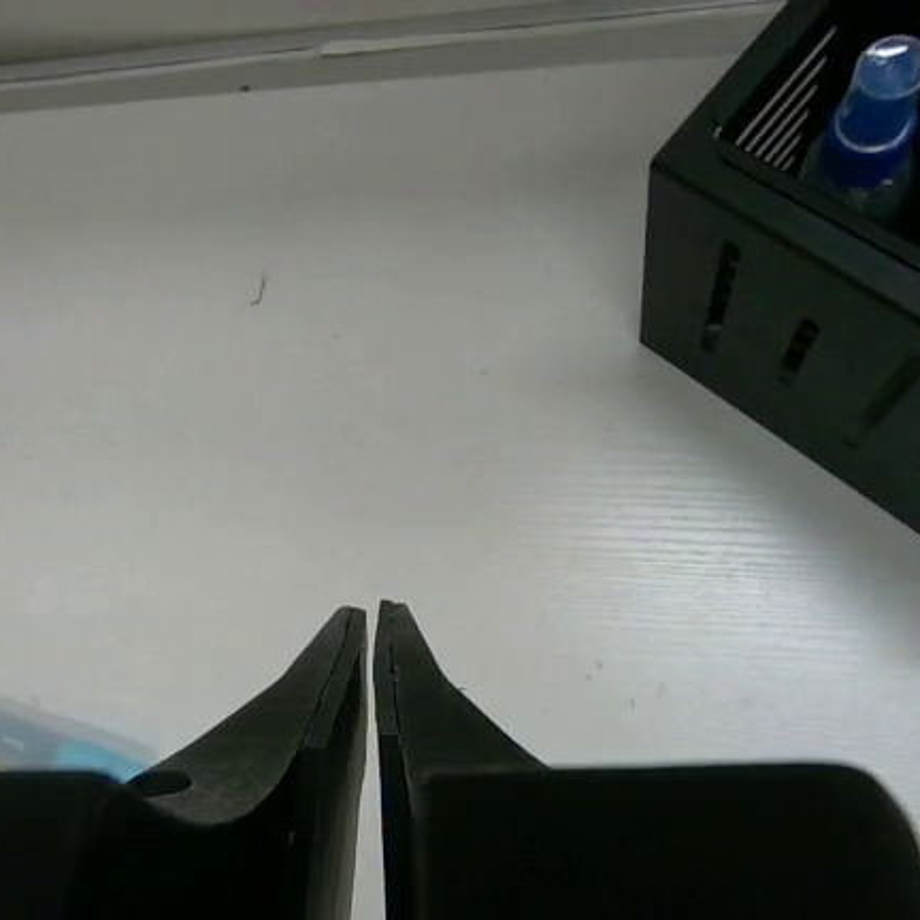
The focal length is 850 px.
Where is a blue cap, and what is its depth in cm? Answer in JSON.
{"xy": [869, 137], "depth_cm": 24.4}
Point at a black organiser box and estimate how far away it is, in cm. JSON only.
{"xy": [906, 350], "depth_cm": 23.1}
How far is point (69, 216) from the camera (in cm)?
46.3
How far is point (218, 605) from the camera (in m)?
0.39
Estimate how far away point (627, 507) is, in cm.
35.3
